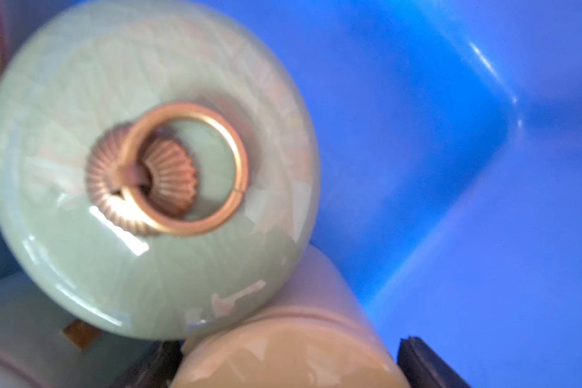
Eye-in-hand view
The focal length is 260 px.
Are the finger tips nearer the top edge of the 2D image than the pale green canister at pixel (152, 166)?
No
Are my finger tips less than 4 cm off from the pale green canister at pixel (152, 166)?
No
